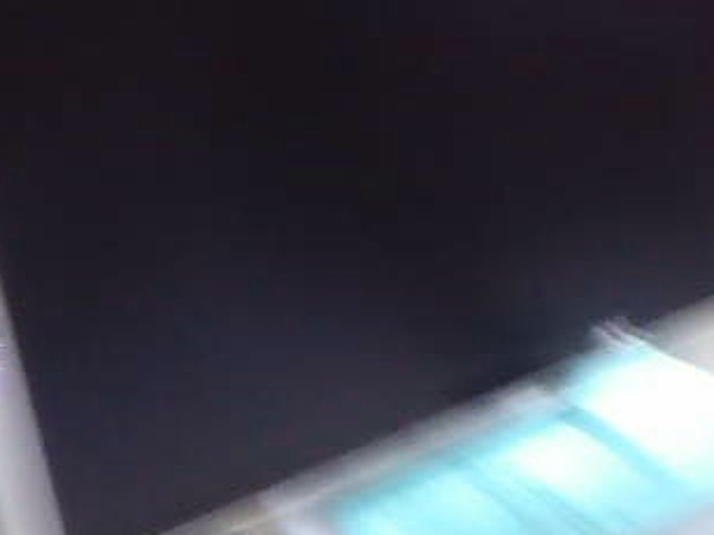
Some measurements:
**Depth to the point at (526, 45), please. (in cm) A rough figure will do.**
About 38 cm.

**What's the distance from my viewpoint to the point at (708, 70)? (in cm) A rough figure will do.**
About 44 cm.

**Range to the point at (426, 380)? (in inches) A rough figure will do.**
About 16 in.

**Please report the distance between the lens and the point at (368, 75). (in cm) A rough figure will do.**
About 35 cm.

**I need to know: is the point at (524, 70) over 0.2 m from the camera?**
Yep.

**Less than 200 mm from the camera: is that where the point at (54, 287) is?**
Nope.

